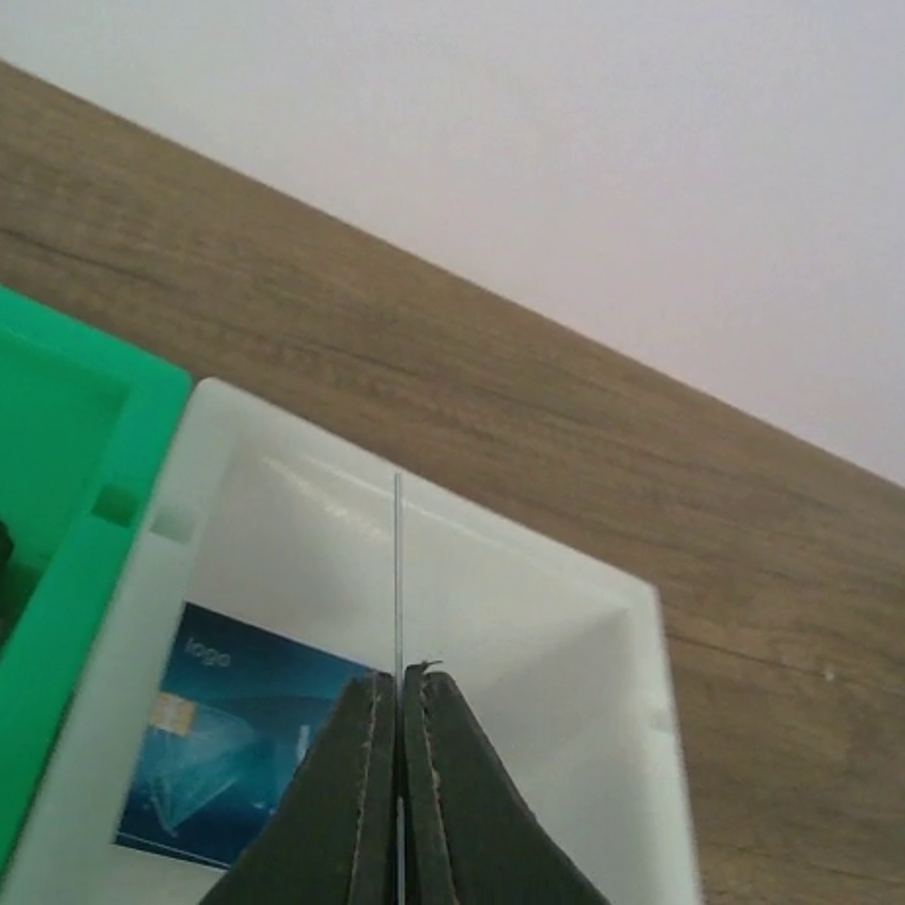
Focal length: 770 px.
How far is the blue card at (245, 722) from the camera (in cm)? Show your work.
Real size: about 5.4 cm
Endpoints: (196, 861), (277, 636)
Apparent size = sqrt((277 - 196)^2 + (861 - 636)^2) = 239 px
Depth = focal length * real size / apparent size = 770 * 5.4 / 239 = 17.4 cm
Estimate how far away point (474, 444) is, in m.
0.312
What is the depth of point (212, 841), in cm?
16.7
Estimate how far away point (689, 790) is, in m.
0.265
